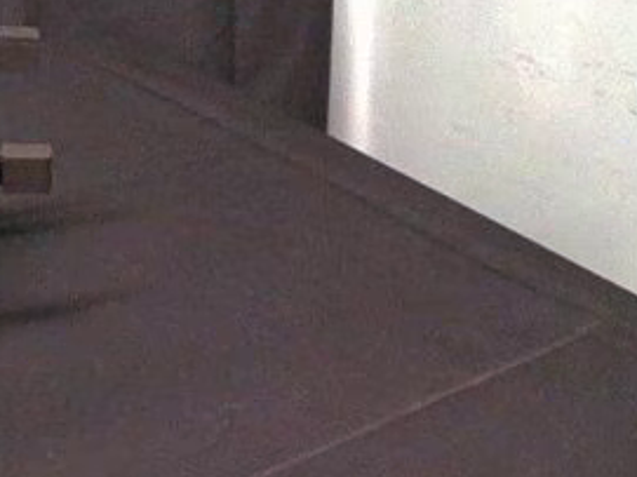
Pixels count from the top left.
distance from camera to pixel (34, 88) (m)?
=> That's 0.719 m.
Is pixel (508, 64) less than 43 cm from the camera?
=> No
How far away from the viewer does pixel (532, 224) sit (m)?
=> 0.898 m.
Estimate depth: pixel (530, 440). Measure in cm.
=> 36.1 cm or so.
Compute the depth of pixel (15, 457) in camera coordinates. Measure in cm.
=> 33.2 cm.
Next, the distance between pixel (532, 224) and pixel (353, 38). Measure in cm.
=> 31.1 cm
